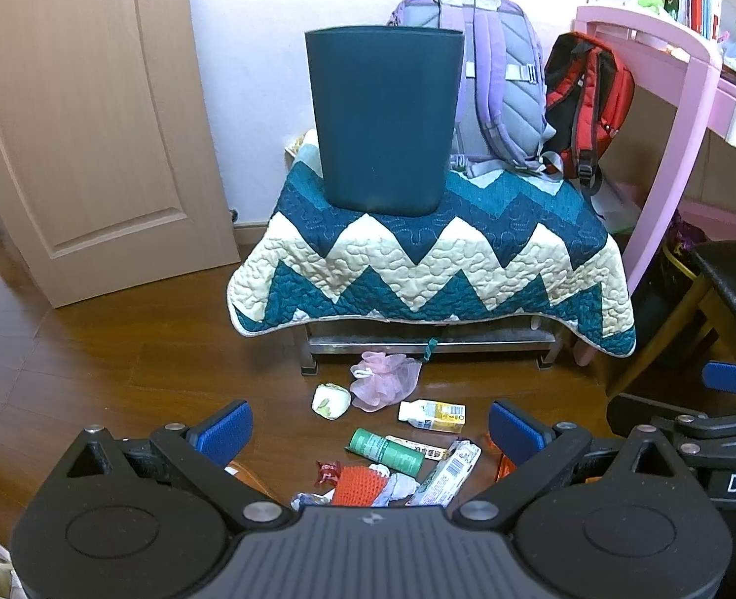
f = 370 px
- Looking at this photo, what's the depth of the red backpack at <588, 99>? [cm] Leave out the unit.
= 58.6
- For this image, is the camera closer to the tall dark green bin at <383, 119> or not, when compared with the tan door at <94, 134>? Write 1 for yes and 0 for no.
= 1
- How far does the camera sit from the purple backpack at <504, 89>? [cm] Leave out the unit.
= 60.6
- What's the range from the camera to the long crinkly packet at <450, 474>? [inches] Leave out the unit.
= 23.1
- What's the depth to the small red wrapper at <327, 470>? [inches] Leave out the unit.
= 24.7
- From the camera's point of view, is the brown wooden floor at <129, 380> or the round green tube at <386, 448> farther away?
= brown wooden floor
